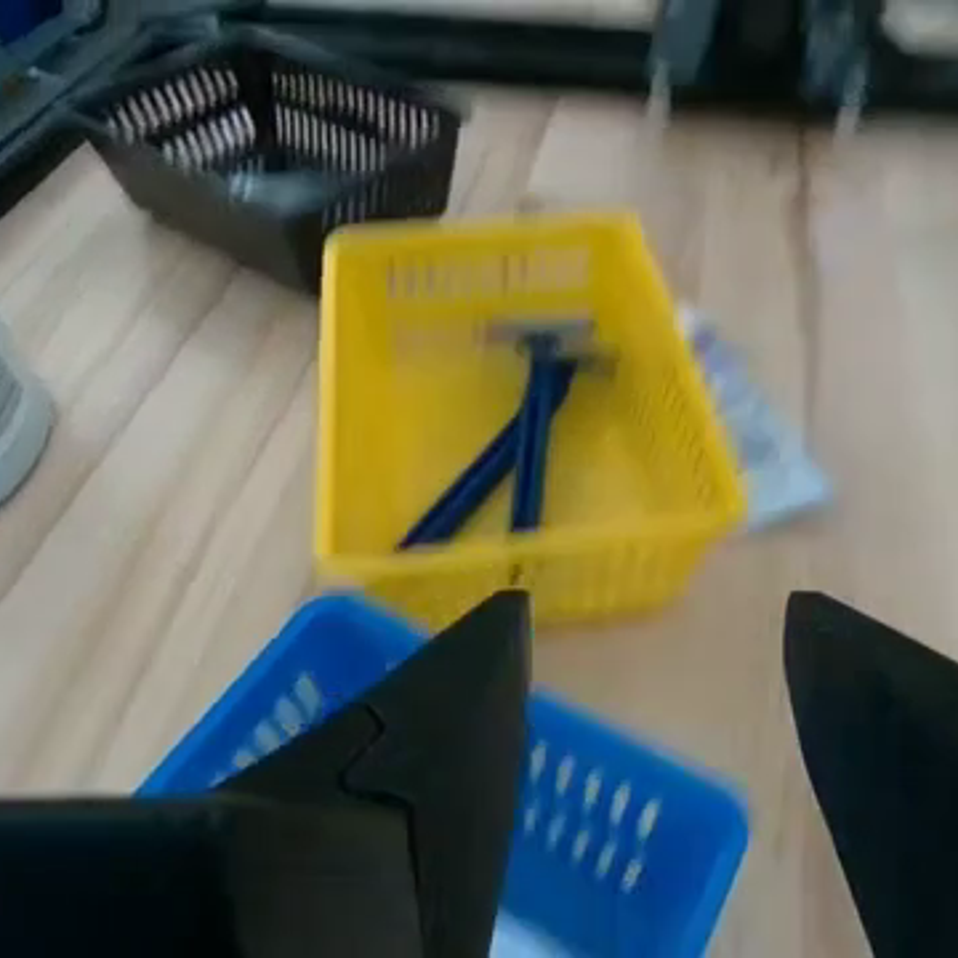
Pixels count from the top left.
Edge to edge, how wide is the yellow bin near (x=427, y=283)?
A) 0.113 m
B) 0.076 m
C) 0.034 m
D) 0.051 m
A) 0.113 m
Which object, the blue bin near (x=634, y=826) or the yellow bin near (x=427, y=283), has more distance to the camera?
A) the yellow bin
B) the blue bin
A) the yellow bin
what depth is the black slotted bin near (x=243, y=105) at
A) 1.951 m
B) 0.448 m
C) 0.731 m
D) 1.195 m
B) 0.448 m
